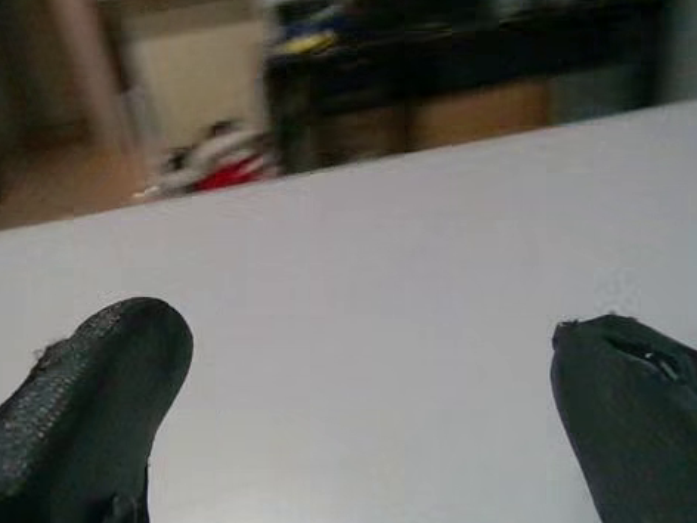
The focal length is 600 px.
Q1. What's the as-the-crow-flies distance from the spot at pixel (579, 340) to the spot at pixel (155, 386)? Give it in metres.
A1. approx. 0.063 m

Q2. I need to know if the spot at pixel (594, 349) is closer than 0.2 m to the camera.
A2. yes

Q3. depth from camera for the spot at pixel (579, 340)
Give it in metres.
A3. approx. 0.092 m

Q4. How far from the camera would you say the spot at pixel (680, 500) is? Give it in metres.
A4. approx. 0.071 m

